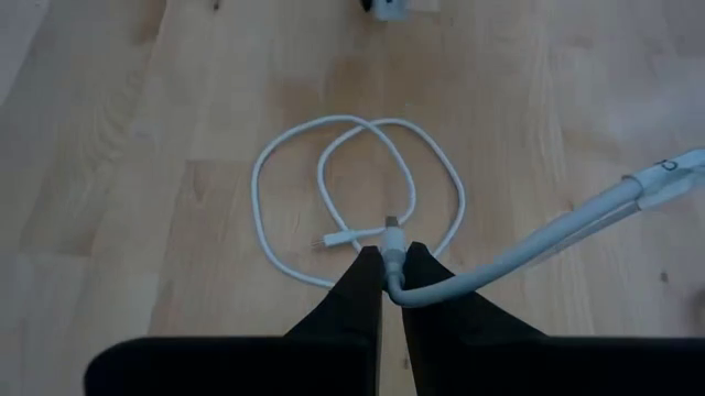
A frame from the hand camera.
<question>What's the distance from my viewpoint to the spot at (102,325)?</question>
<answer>0.190 m from the camera.</answer>
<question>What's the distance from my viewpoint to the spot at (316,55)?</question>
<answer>0.264 m from the camera.</answer>
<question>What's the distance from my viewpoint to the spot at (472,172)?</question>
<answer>0.239 m from the camera.</answer>
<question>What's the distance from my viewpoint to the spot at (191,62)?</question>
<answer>0.253 m from the camera.</answer>
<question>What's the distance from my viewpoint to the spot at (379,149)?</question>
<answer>0.241 m from the camera.</answer>
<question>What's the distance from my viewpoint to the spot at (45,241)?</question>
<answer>0.204 m from the camera.</answer>
